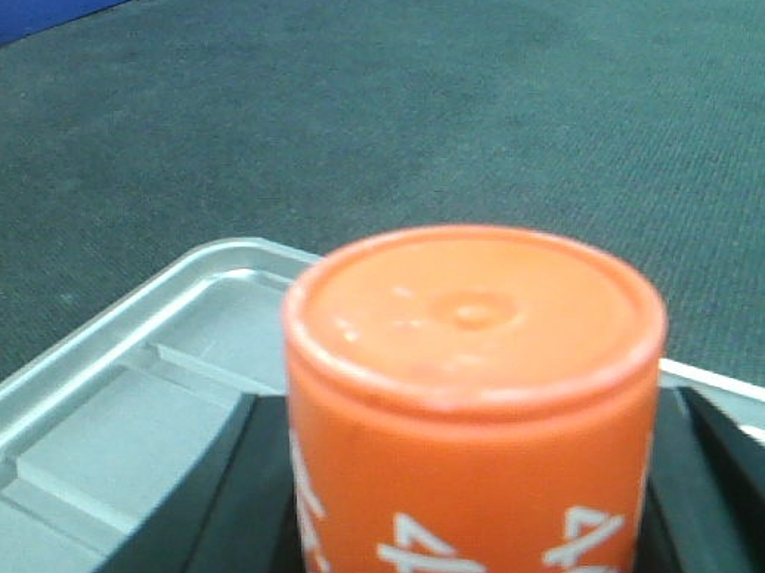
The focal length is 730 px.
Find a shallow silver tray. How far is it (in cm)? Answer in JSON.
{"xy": [95, 430], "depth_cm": 17.3}
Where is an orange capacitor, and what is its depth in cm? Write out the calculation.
Position in the image: (473, 364)
Edges: (291, 421), (652, 421)
Size in pixels = 652 − 291 = 361 px
Actual size ≈ 3.7 cm
Distance from the camera = focal length × actual size / size in pixels = 730 × 3.7 / 361 = 7.5 cm
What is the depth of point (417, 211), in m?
0.26
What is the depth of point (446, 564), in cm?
7.1
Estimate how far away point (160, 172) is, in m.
0.28
